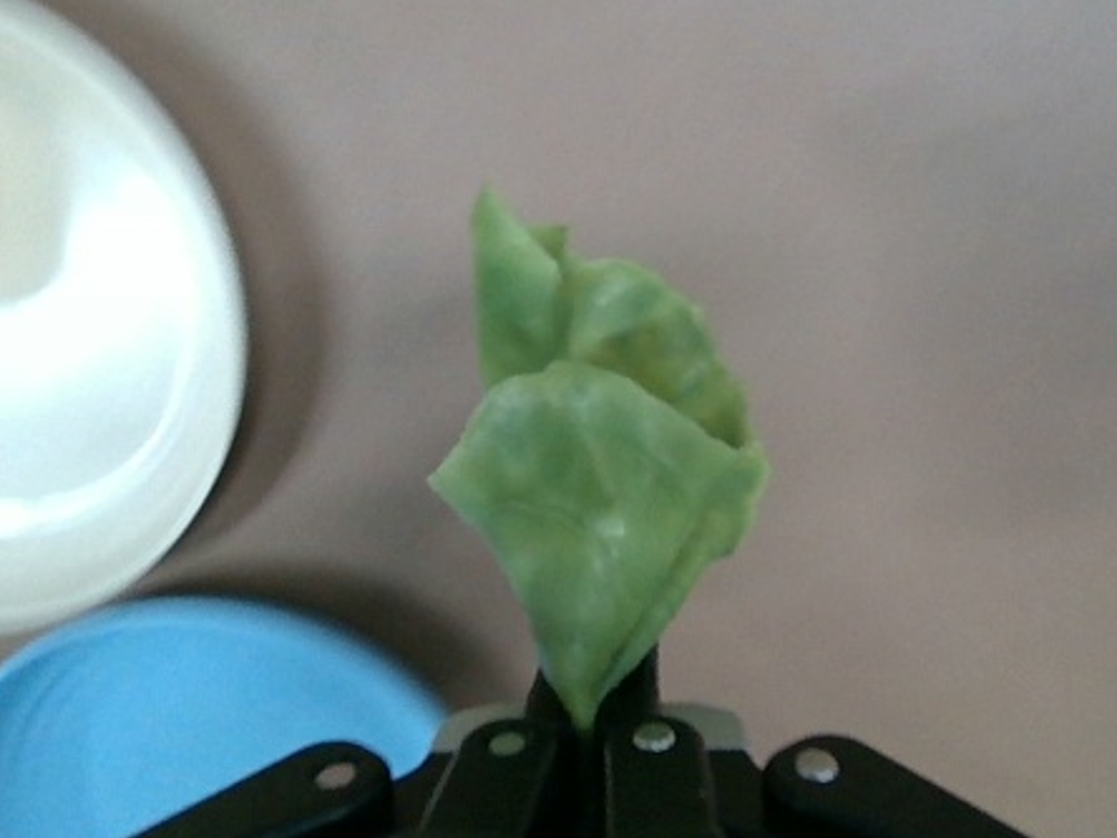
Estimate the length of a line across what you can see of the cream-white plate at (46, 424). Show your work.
Actual size ≈ 19.8 cm
Opposite edges: (52, 13), (52, 620)
Size in the image = 620 − 13 = 607 px
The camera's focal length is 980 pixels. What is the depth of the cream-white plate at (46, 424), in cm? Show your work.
Distance from the camera = focal length × actual size / size in the image = 980 × 19.8 / 607 = 32.0 cm
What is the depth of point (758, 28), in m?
0.28
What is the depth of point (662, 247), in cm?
29.5
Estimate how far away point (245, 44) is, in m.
0.29
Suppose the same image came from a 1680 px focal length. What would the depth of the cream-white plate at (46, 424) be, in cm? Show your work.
Distance from the camera = focal length × actual size / size in the image = 1680 × 19.8 / 607 = 54.8 cm
